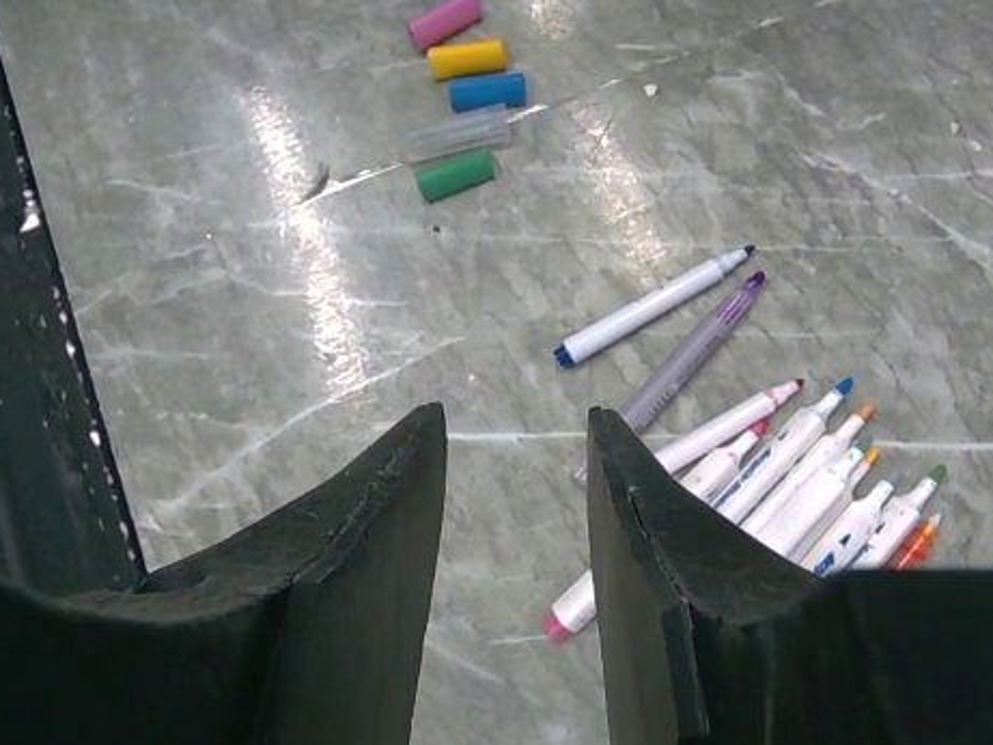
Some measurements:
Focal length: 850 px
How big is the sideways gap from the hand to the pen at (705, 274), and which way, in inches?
right: 2.6 inches
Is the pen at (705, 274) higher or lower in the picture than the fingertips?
higher
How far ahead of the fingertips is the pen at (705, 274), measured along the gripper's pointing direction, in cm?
approximately 14.2 centimetres
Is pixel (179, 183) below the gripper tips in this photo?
no
